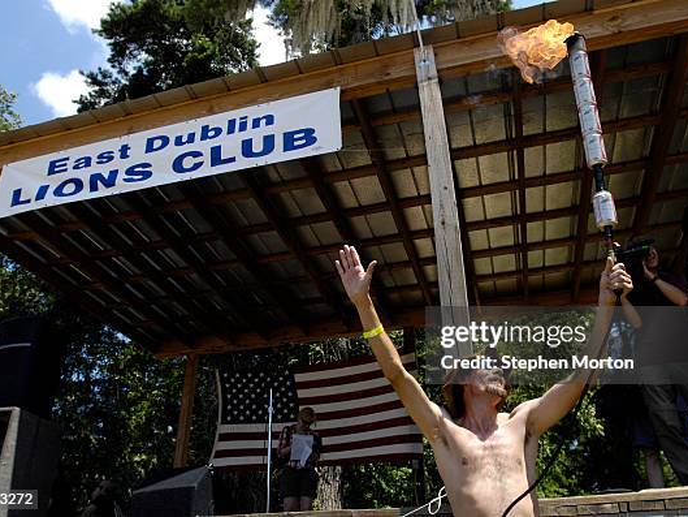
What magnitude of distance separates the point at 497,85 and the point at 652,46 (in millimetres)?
1226

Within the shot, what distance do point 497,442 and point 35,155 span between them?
212 inches

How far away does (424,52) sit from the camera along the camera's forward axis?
511 cm

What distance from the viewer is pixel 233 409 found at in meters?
8.66

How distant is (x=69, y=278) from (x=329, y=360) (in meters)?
6.61

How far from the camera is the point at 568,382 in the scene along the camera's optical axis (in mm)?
2660

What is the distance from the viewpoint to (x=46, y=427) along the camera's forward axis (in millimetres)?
6793

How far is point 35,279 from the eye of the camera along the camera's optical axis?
14.9m

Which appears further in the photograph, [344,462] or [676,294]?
[344,462]

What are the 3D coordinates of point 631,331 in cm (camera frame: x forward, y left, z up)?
(441, -196, -50)

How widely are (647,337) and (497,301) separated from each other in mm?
4669

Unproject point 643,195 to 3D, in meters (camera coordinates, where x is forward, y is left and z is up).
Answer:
(6.78, -3.14, 0.65)

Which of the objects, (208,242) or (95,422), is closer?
(208,242)

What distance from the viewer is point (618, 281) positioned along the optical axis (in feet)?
8.00

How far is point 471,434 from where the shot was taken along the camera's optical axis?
2660 millimetres

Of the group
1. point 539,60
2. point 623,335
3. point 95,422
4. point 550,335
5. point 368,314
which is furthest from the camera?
point 95,422

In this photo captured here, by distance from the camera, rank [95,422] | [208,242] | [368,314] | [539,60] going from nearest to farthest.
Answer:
[368,314], [539,60], [208,242], [95,422]

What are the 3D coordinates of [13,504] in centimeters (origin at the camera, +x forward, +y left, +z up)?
(593, 299, -222)

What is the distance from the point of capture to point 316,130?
5.27 metres

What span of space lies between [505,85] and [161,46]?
12.9 metres

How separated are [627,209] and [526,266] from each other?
56.7 inches

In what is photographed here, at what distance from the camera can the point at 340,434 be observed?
26.7 ft

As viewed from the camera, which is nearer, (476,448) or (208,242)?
(476,448)
